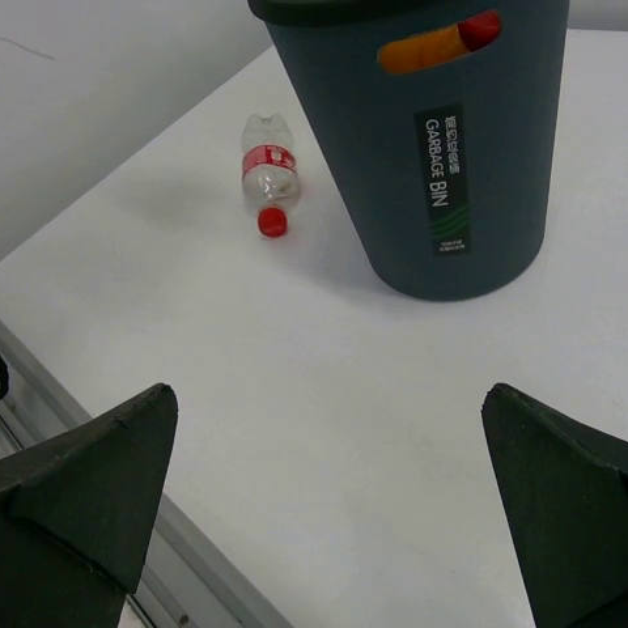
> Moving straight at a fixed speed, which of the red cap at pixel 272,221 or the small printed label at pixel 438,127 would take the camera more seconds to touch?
The red cap
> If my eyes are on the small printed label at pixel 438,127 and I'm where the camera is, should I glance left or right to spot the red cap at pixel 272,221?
Left
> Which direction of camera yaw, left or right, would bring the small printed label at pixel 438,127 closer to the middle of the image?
Right
